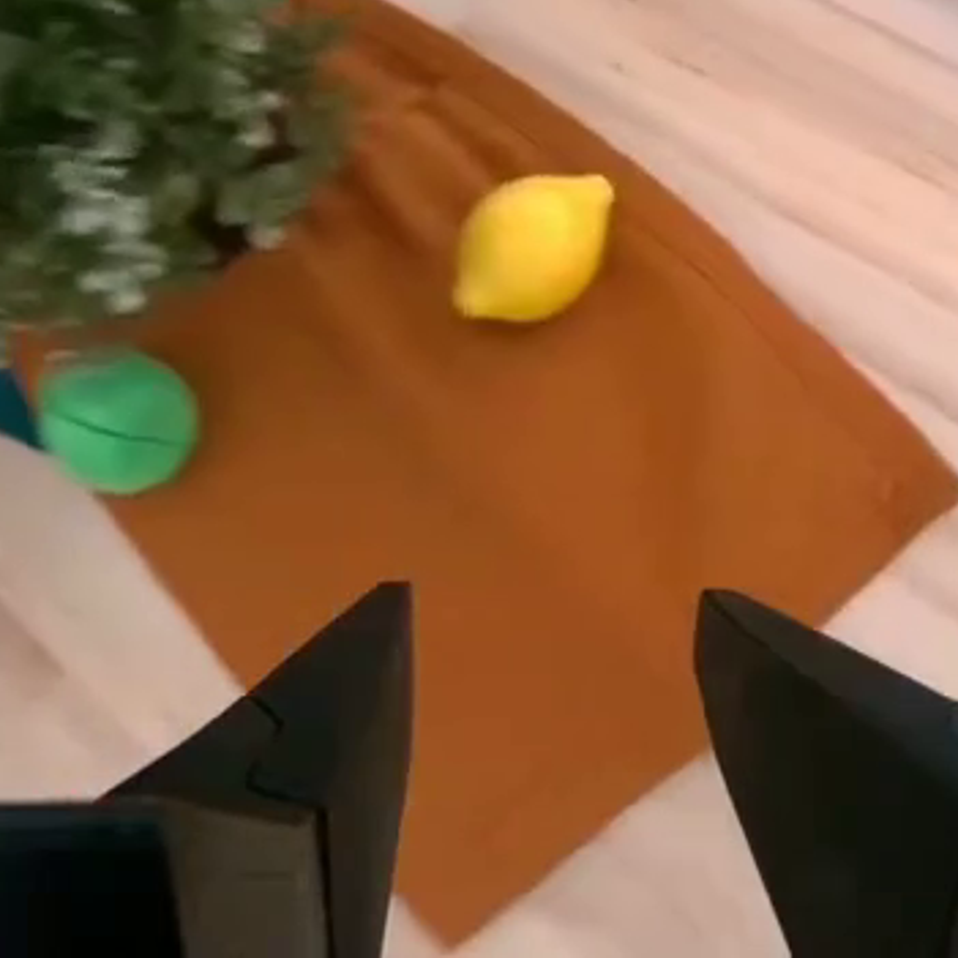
> how far is the orange cloth located at (x=629, y=495) off the gripper centerline, left or right?
It's 4.6 centimeters right.
> Along the gripper's forward direction, how far do the fingertips have left to the orange cloth located at (x=629, y=495)?
That'd be 17.3 centimeters.
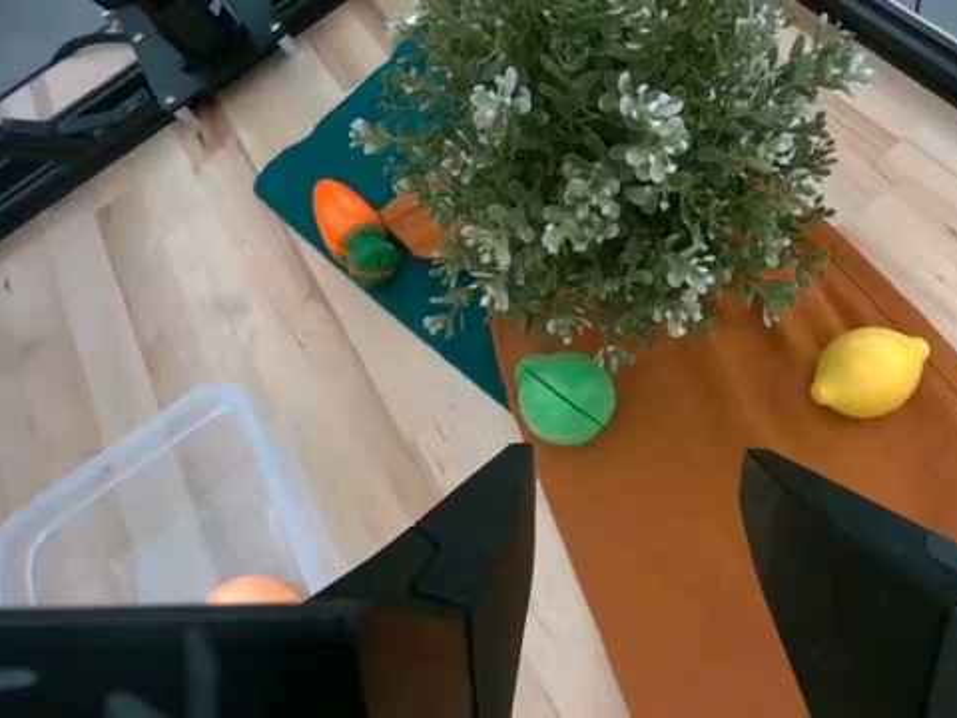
> how far is the carrot located at (x=351, y=220) off the gripper centerline, left or right?
It's 15.2 centimeters left.
> Along the gripper's forward direction, how far do the fingertips have left to the carrot located at (x=351, y=220)?
That'd be 33.6 centimeters.
